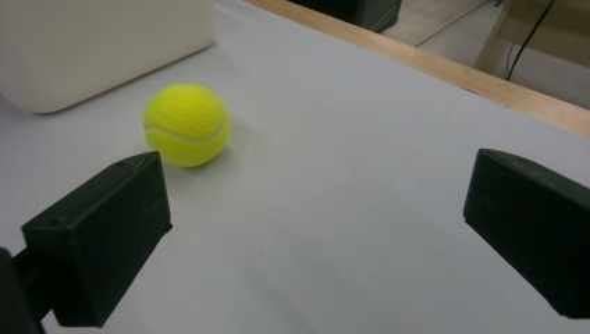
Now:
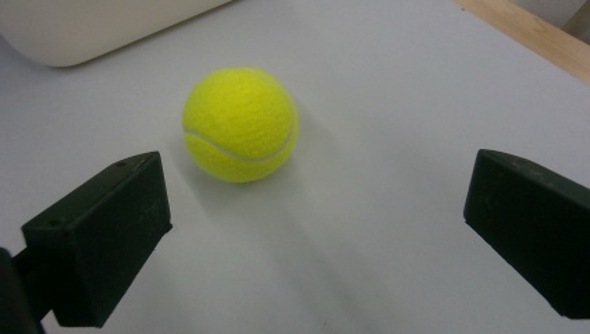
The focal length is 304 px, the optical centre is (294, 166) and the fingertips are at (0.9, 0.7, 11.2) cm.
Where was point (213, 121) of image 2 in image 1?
[164, 115]
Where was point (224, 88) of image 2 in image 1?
[170, 93]
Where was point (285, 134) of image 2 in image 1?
[218, 122]
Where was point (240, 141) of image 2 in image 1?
[183, 125]
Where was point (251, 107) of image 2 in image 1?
[190, 103]
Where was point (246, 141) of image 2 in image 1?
[188, 125]
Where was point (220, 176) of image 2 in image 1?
[173, 158]
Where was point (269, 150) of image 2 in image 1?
[206, 133]
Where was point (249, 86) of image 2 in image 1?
[188, 90]
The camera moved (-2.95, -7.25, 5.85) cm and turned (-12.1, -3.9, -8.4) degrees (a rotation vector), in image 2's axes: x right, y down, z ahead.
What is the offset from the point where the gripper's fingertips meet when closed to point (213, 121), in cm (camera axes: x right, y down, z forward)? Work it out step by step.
In image 1: (164, 115)
Lens distortion: small
Without the rotation = (164, 115) rotated by (12.1, 3.9, 8.4) degrees = (194, 30)
Disparity in y = 30 − 121 = -91 px
Pixels from centre = 30 − 166 = -136 px
Depth = (focal length × move down − pixels from centre × move ahead) / disparity = (304 × (-7.25) − (-136) × 5.85) / (-91) = (-2204 − (-795.6)) / (-91) = -1408.4 / (-91) = 15.5 cm
Right of the camera = (x − centre x) × depth / focal length = (213 − 294) × 15.5 / 304 = -4.1 cm
Down from the camera = (y − centre y) × depth / focal length = (121 − 166) × 15.5 / 304 = -2.3 cm
Offset = (right, down, depth) − fingertips = (-4.1, -2.3, 15.5) − (0.9, 0.7, 11.2) = (-5.0, -3.0, 4.3) cm
Between the fingers? no
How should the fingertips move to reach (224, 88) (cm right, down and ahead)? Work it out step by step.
In image 1: (170, 93)
Lens distortion: small
Without the rotation = (170, 93) rotated by (12.1, 3.9, 8.4) degrees = (202, 6)
Disparity in y = 6 − 88 = -82 px
Pixels from centre = 6 − 166 = -160 px
Depth = (focal length × move down − pixels from centre × move ahead) / disparity = (304 × (-7.25) − (-160) × 5.85) / (-82) = (-2204 − (-936)) / (-82) = -1268 / (-82) = 15.5 cm
Right of the camera = (x − centre x) × depth / focal length = (224 − 294) × 15.5 / 304 = -3.6 cm
Down from the camera = (y − centre y) × depth / focal length = (88 − 166) × 15.5 / 304 = -4.0 cm
Offset = (right, down, depth) − fingertips = (-3.6, -4.0, 15.5) − (0.9, 0.7, 11.2) = (-4.5, -4.7, 4.3) cm
Between the fingers? no
